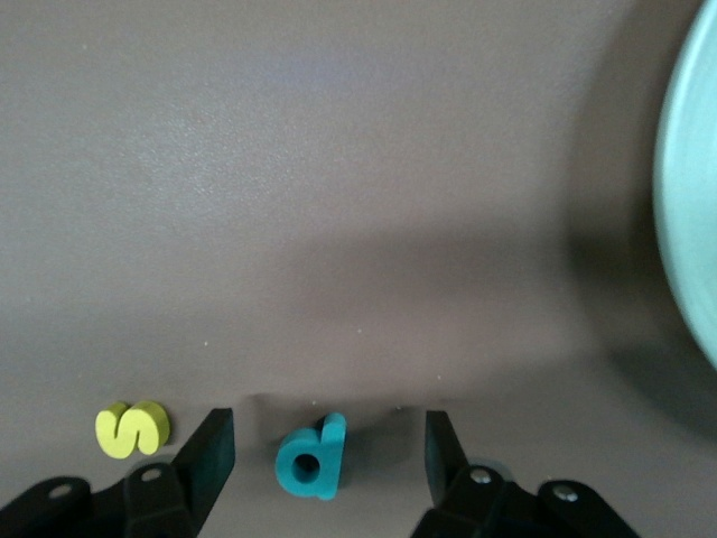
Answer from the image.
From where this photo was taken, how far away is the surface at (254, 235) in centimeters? 15.6
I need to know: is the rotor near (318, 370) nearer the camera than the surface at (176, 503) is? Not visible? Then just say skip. skip
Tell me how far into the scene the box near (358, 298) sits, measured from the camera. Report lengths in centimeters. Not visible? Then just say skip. skip
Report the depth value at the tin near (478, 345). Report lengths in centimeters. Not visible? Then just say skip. skip
